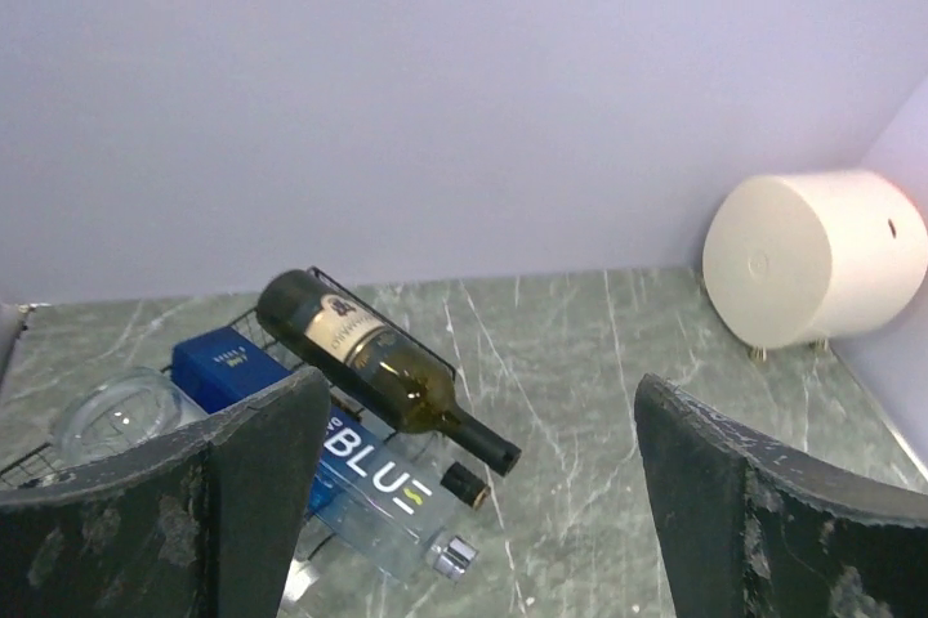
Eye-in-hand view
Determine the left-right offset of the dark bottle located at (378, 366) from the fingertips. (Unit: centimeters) My estimate is 10.9 centimeters left.
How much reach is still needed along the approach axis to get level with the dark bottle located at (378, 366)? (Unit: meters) Approximately 0.198 meters.
